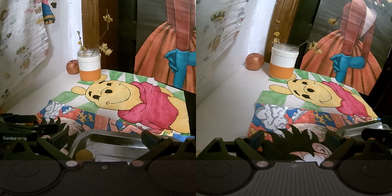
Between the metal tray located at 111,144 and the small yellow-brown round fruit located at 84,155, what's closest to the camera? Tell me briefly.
The small yellow-brown round fruit, I think.
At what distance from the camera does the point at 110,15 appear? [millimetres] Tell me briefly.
419 mm or so.
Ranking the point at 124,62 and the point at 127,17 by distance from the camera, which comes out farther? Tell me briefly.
Farther: the point at 124,62
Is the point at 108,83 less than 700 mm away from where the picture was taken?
yes
